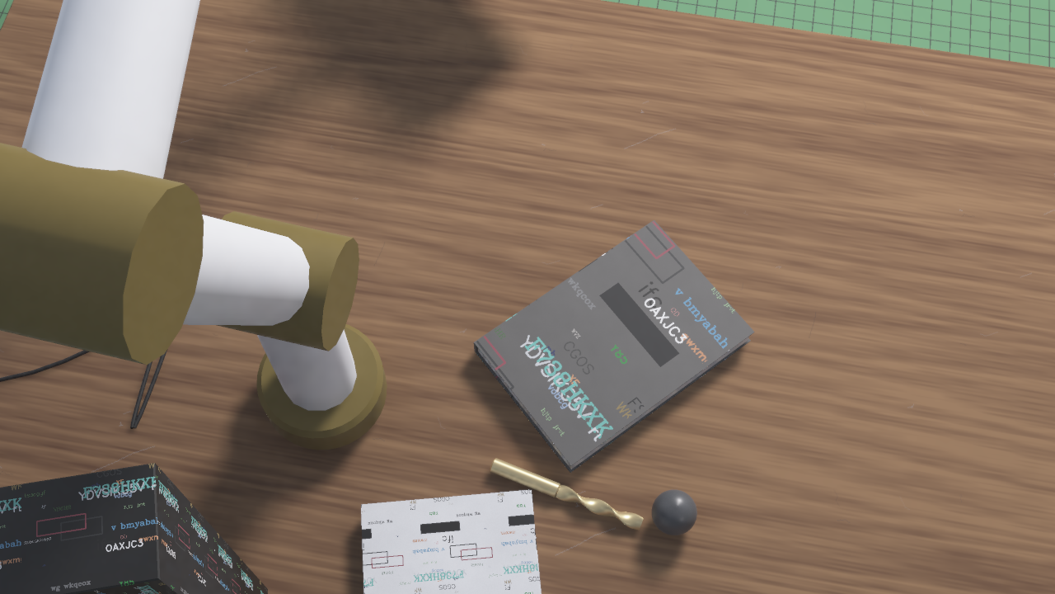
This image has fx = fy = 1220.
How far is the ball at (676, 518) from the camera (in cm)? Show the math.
Actual size ≈ 3.2 cm
Edge pixels: (664, 492), (684, 533)
Size in the image = √((684 − 664)² + (533 − 492)²) = 46 px
Distance = focal length × actual size / size in the image = 1220 × 3.2 / 46 = 84.9 cm
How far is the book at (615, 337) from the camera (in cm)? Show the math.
Actual size ≈ 18.0 cm
Edge pixels: (520, 408), (703, 274)
Size in the image = √((703 − 520)² + (408 − 274)²) = 227 px
Distance = focal length × actual size / size in the image = 1220 × 18.0 / 227 = 96.7 cm
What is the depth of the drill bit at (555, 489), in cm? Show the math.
Actual size ≈ 11.7 cm
Edge pixels: (491, 464), (640, 524)
Size in the image = √((640 − 491)² + (524 − 464)²) = 161 px
Distance = focal length × actual size / size in the image = 1220 × 11.7 / 161 = 88.7 cm
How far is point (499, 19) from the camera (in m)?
1.081
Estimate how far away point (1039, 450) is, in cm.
91.7
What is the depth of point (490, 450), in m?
0.913
